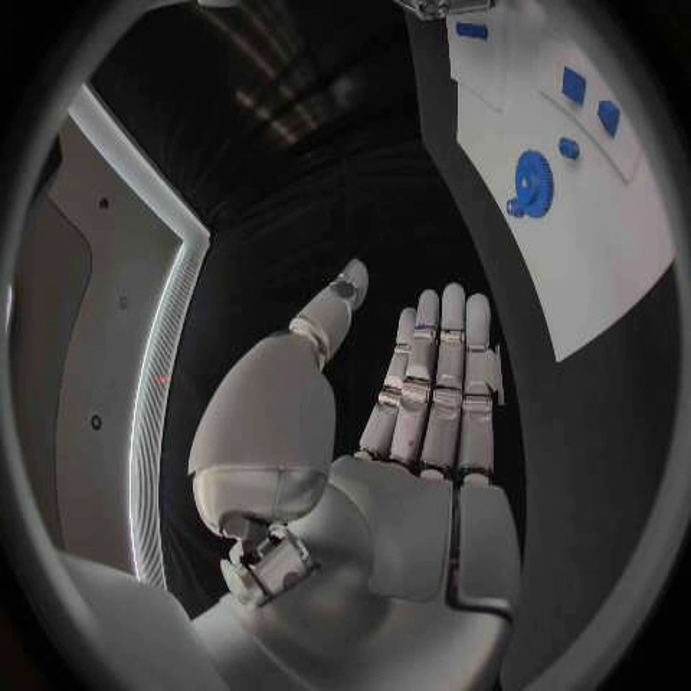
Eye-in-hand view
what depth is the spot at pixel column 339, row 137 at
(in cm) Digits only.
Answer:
91.0
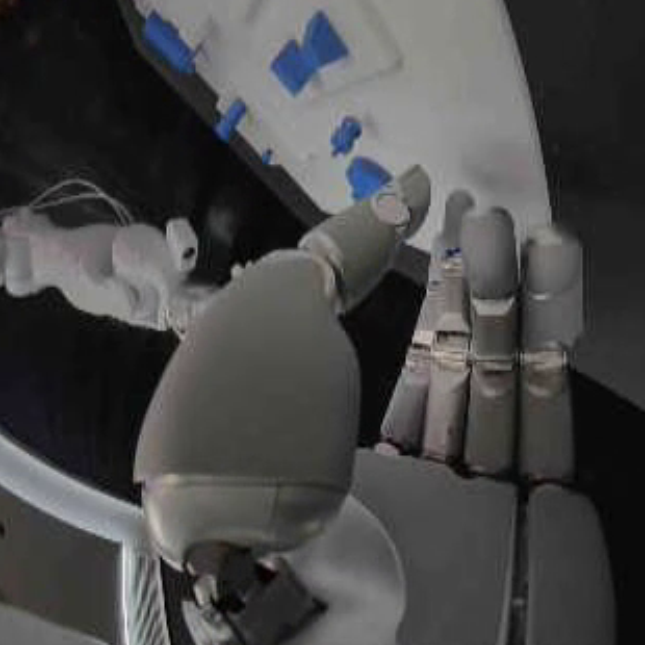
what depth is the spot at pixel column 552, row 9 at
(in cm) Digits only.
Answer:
4.6
